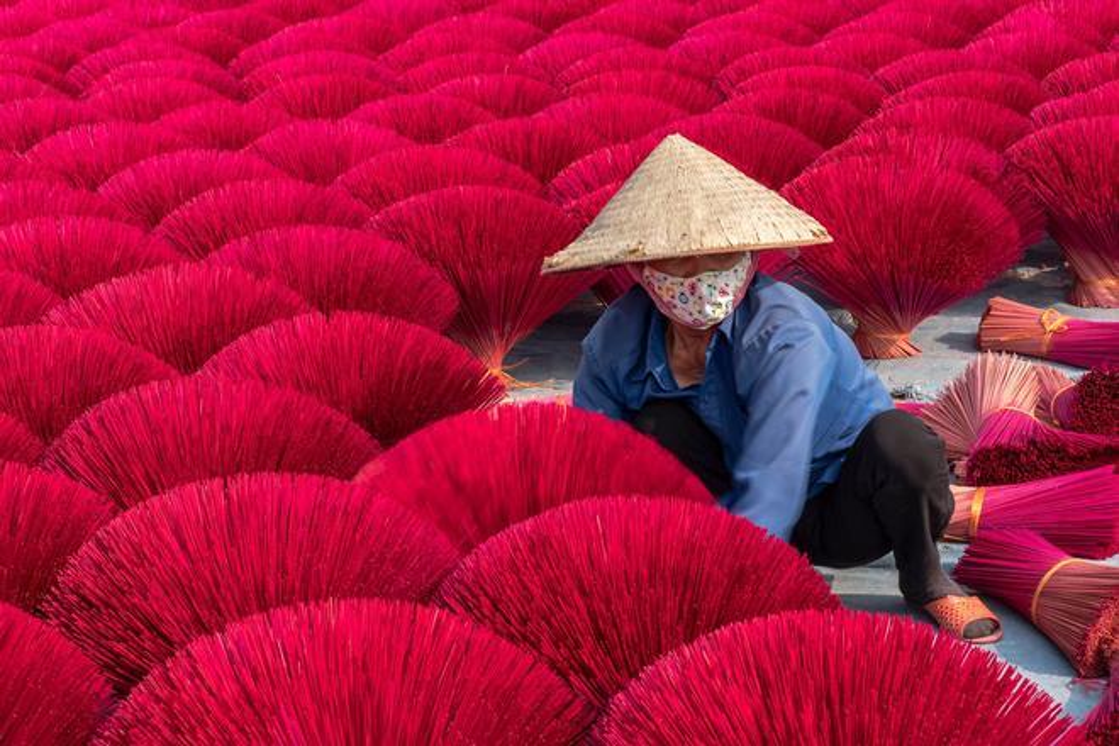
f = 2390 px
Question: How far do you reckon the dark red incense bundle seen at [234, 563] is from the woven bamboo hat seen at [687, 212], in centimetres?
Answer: About 96.4 centimetres.

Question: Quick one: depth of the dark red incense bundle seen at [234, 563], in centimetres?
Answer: About 295.1 centimetres.

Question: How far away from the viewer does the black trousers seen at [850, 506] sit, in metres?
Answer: About 3.605 metres.

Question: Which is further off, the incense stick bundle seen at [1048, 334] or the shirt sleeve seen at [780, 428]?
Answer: The incense stick bundle.

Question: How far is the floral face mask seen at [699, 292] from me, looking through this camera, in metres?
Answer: About 3.543 metres.

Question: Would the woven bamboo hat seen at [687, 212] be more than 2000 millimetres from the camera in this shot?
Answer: Yes.

